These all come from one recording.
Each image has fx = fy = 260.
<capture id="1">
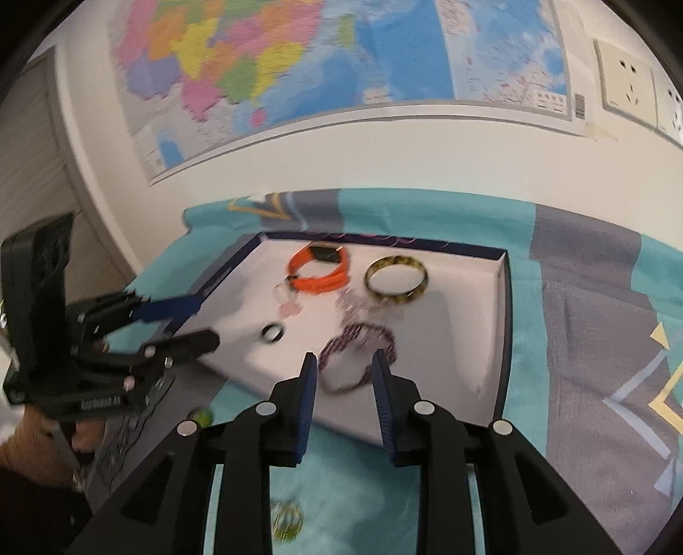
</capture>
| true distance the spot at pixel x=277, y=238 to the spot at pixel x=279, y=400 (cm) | 27.6 |
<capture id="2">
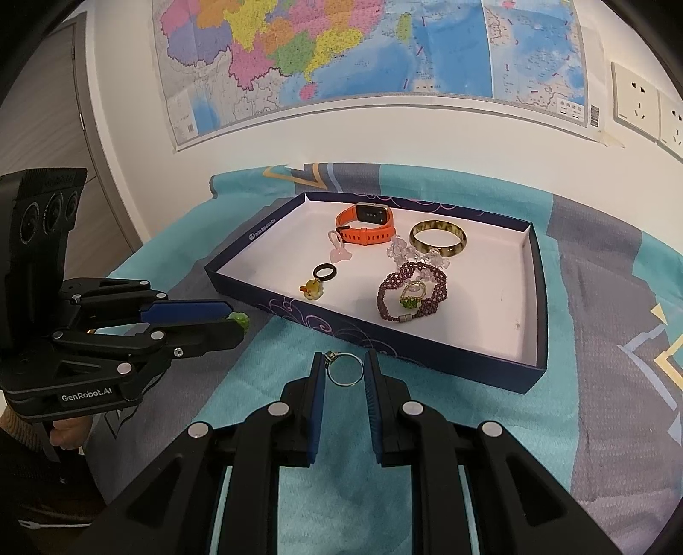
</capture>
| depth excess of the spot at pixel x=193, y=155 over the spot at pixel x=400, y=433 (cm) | 47.9 |
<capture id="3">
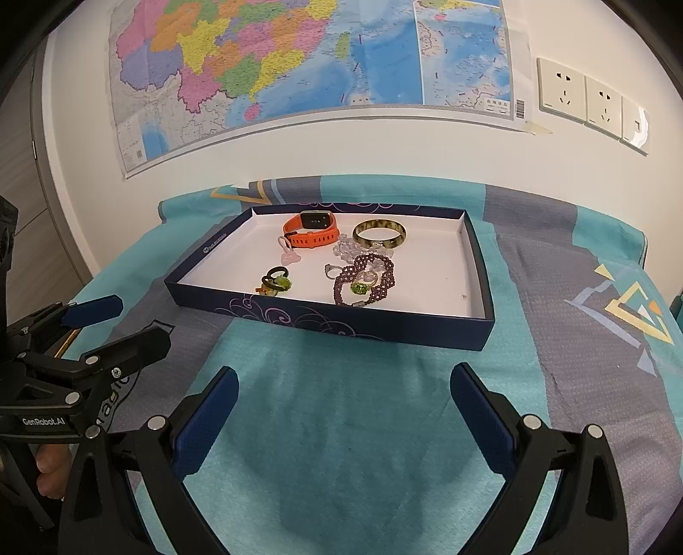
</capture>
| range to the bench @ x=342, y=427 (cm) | 14.0 |
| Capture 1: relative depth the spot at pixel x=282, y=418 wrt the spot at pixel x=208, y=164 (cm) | -35.0 |
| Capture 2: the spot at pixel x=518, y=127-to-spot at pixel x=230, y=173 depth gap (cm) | 28.8 |
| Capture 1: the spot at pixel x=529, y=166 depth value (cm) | 21.0 |
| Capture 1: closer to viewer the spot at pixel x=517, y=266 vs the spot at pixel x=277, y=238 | spot at pixel x=517, y=266 |
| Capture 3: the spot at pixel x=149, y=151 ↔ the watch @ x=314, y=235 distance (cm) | 55.2 |
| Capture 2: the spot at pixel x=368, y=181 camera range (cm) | 37.2 |
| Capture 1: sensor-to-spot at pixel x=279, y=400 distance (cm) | 8.3 |
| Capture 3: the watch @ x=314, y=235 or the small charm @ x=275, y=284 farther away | watch |
